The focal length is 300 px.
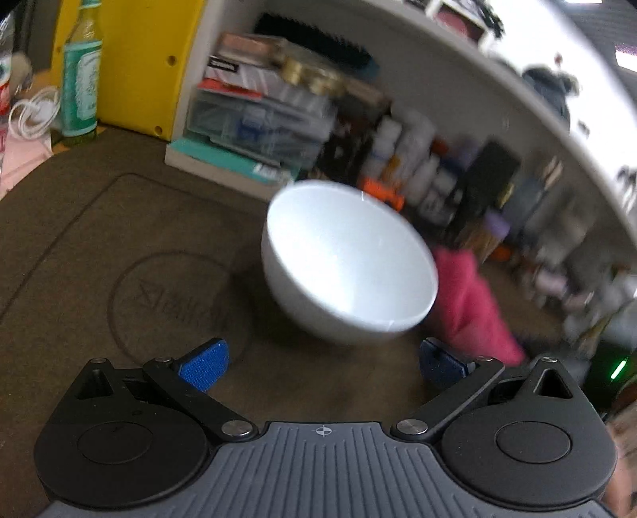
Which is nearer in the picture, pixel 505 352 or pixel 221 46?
pixel 505 352

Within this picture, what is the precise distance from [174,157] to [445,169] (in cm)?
36.7

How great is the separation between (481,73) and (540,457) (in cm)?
36.1

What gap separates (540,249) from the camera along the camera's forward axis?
1.535 feet

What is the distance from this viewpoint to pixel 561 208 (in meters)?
0.452

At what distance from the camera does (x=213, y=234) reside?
0.783 feet

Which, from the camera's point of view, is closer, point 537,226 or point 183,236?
point 183,236

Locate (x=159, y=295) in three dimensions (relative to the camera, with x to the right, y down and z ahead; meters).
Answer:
(-0.112, 0.018, 0.181)

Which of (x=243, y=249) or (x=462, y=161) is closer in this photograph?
(x=243, y=249)

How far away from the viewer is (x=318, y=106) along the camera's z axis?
286mm

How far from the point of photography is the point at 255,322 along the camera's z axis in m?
0.202

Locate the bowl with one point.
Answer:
(350,262)

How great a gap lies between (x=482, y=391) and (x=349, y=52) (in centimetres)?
41.6

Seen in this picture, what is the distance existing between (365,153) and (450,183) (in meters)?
0.138

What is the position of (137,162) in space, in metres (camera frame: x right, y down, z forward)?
(-0.198, -0.113, 0.256)

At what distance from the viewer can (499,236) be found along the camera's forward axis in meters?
0.374

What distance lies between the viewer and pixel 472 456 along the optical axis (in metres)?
0.046

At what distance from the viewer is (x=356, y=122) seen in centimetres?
37.5
